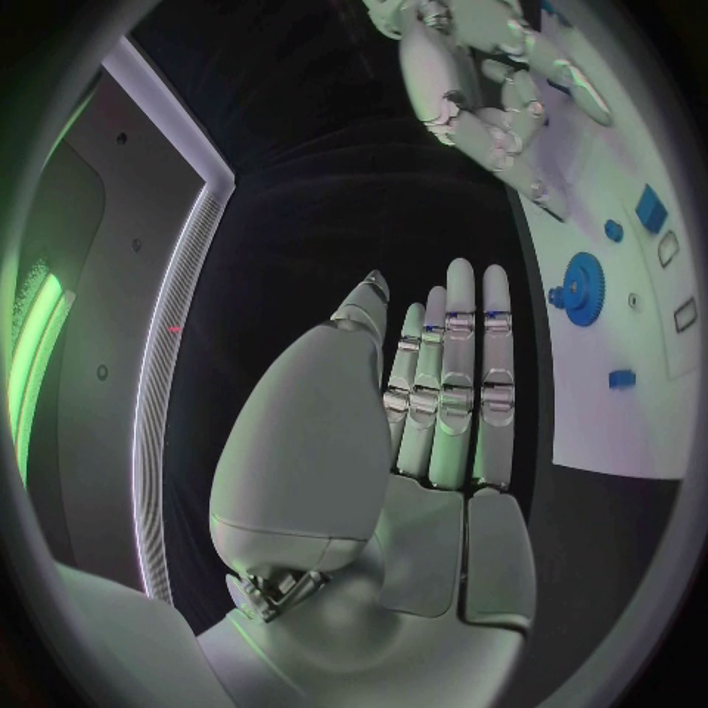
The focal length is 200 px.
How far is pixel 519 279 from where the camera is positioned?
510mm

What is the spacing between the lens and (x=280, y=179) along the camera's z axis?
107.5 centimetres

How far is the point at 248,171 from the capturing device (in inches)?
52.06

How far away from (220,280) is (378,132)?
1.165m

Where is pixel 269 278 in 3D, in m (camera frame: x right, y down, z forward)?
(-0.393, -0.274, 0.830)

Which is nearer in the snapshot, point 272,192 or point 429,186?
point 429,186

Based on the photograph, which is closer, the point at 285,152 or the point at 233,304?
the point at 233,304

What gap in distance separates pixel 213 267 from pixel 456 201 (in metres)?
1.351

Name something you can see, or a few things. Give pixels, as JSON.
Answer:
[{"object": "gear", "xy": [577, 282]}]

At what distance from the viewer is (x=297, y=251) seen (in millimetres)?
820

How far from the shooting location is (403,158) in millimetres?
804

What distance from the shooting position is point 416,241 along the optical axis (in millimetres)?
665

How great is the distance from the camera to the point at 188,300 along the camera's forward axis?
1.010 m

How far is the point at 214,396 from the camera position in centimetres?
76.1

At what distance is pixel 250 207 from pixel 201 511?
1.419m

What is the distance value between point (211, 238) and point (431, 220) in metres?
1.426

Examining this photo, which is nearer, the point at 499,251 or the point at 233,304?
the point at 499,251

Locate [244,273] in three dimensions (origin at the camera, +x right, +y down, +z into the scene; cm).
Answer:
(-57.3, -32.9, 90.1)
